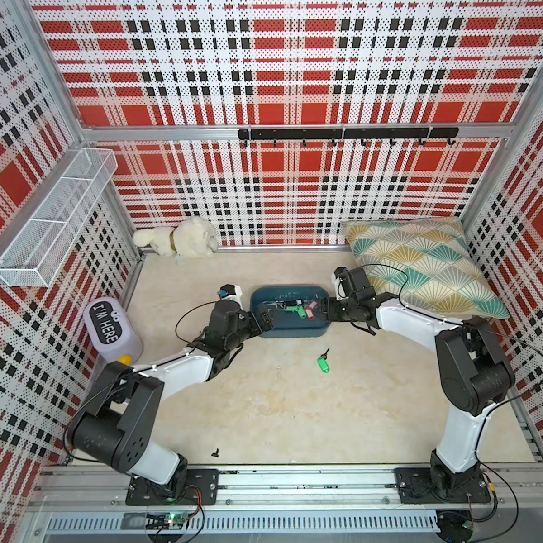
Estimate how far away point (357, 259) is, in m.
1.075
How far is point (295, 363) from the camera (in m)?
0.945
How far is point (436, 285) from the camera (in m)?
0.944
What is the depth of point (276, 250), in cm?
131.2
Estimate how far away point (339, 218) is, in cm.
121.6
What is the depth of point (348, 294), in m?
0.797
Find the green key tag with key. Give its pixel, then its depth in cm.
(321, 360), 95.4 cm
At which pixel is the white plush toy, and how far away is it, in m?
(193, 237), 1.141 m
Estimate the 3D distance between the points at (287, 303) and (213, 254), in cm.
35.1
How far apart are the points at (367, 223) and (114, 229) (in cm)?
87.1
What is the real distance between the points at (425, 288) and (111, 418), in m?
0.825
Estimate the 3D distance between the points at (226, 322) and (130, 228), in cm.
69.1
